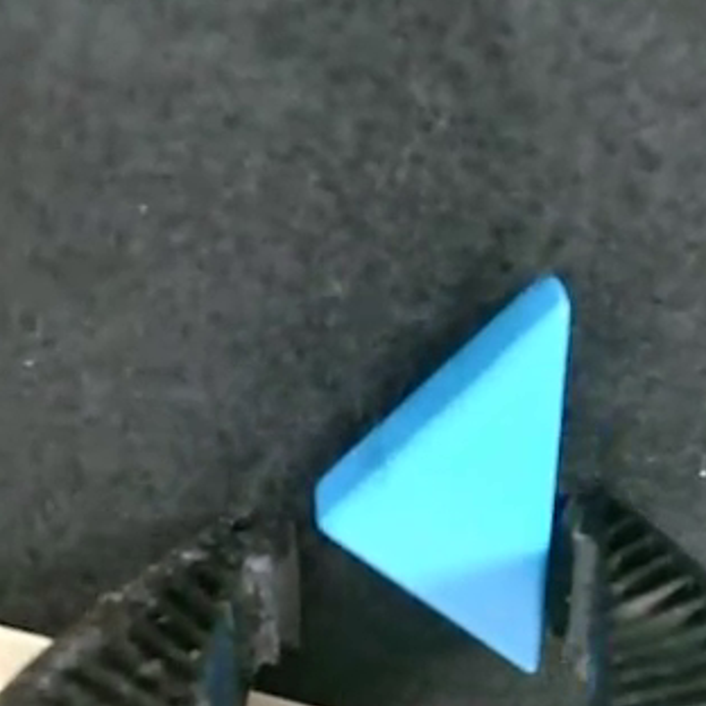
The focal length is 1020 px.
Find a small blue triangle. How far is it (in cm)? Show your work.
Pixel: (440, 501)
Edge pixels: (345, 455), (555, 475)
Apparent size = √((555 - 345)² + (475 - 455)²) = 211 px
Actual size ≈ 2.6 cm
Depth = focal length · actual size / apparent size = 1020 · 2.6 / 211 = 12.6 cm
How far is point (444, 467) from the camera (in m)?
0.122
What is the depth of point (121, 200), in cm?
10.9
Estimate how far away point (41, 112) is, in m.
0.104
